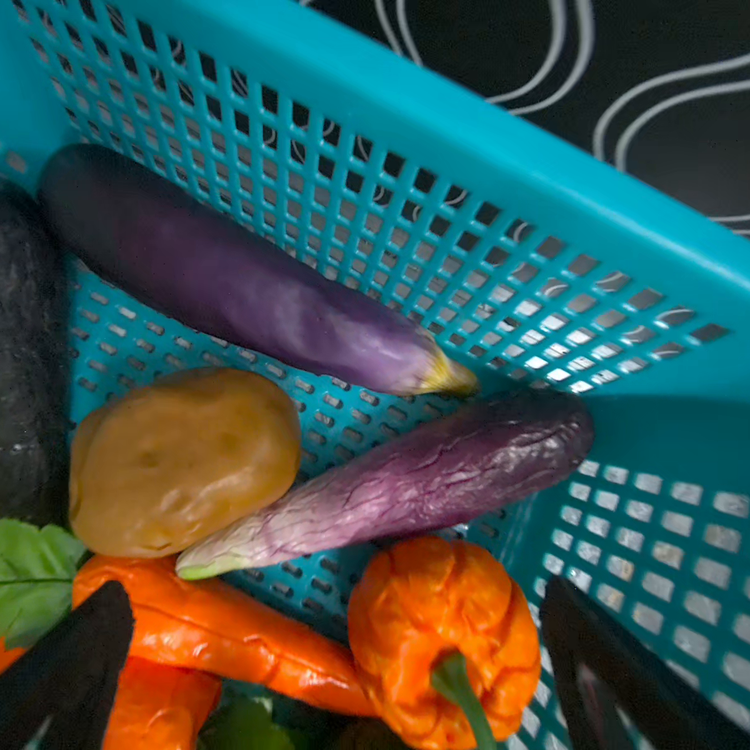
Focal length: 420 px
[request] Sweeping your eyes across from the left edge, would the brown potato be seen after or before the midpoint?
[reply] Before.
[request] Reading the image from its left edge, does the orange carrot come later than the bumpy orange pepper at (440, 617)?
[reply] No.
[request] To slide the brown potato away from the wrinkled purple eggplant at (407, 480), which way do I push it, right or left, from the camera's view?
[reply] Left.
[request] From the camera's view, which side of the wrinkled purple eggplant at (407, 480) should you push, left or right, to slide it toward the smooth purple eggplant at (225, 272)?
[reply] Right.
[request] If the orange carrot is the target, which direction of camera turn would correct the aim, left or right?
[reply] Left.
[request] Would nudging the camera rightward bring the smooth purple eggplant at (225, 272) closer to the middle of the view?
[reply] No.
